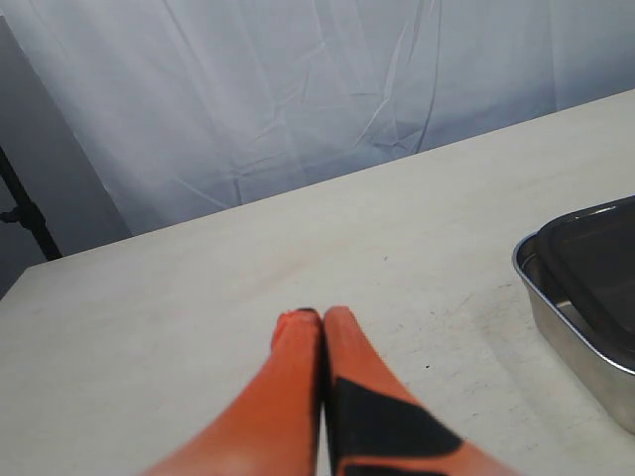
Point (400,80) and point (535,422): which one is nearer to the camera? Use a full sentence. Weighing point (400,80) against point (535,422) for camera distance, the nearer is point (535,422).
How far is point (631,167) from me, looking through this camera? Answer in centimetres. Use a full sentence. Relative to the camera, point (631,167) sits at a depth of 51.7 cm.
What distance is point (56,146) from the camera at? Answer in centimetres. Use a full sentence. The distance from the camera to point (56,146) comes out to 72.2 cm.
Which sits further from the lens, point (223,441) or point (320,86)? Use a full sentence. Of point (320,86) and point (223,441), the more distant from the viewpoint is point (320,86).
